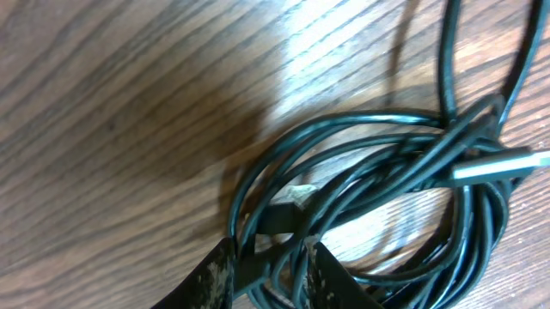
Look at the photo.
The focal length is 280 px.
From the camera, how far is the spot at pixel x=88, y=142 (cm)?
Roughly 11.1 cm.
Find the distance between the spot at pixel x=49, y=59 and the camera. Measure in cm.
Roughly 9.9 cm.
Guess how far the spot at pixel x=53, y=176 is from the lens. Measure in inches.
Roughly 4.5 in.
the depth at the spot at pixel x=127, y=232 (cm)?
Roughly 12.7 cm.
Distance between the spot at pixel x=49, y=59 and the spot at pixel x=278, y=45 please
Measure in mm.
Roughly 83 mm.
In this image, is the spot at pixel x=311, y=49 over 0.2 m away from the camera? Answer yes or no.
No.
